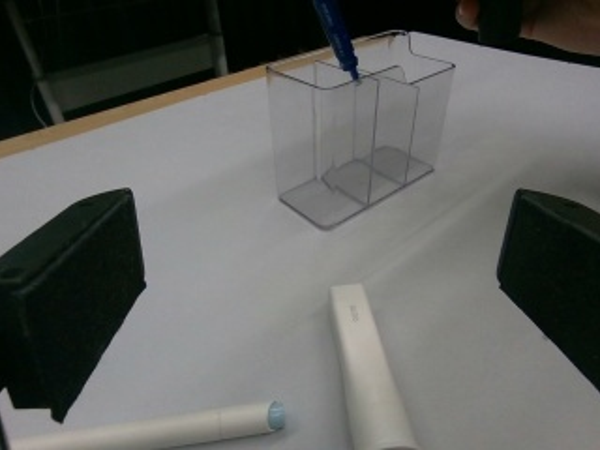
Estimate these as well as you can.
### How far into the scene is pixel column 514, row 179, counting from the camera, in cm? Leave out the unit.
33.8

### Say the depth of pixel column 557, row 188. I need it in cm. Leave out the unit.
32.6

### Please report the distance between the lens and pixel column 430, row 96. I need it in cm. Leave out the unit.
29.0

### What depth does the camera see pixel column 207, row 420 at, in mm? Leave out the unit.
175

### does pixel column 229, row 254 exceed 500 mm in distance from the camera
no

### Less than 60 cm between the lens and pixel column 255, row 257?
yes

